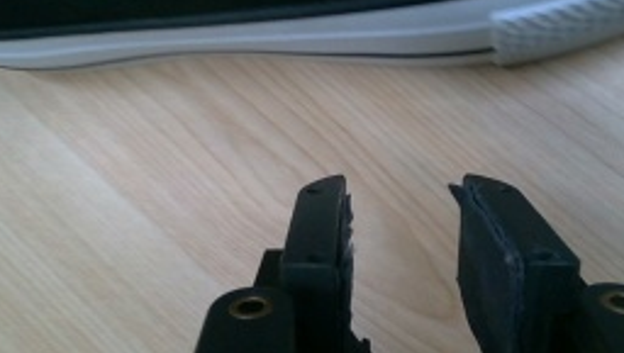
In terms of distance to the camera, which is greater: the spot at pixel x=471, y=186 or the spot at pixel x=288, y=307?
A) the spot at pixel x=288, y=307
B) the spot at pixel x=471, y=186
B)
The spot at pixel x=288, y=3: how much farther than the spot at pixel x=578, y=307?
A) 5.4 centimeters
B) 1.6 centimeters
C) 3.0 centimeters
A)
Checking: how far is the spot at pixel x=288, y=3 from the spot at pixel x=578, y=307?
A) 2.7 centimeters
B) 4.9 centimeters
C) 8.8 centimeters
C)
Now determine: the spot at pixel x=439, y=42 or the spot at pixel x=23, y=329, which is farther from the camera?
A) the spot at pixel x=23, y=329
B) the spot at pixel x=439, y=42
A)
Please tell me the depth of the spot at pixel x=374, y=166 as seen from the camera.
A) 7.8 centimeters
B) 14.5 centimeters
B)
